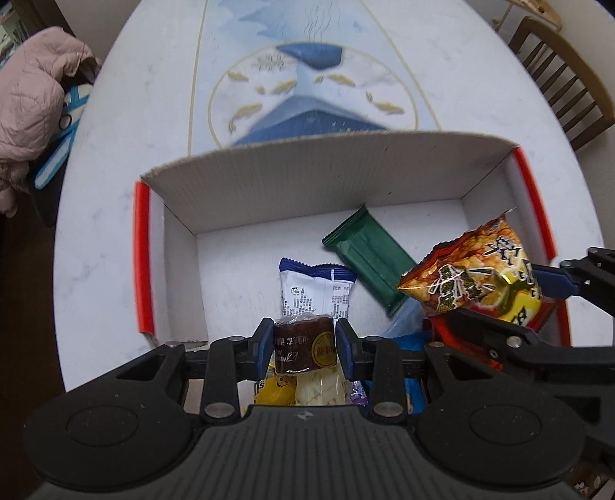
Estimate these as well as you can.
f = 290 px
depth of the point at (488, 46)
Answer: Depth: 0.361m.
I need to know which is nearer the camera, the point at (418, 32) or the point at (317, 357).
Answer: Closer: the point at (317, 357)
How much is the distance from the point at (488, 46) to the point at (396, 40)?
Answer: Looks like 0.230m.
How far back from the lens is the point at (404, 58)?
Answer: Roughly 0.330m.
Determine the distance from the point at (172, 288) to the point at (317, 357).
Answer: Best guess: 0.107m.
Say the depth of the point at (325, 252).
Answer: The point at (325, 252) sits about 0.256m away.
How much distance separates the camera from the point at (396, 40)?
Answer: It's about 0.341m away.
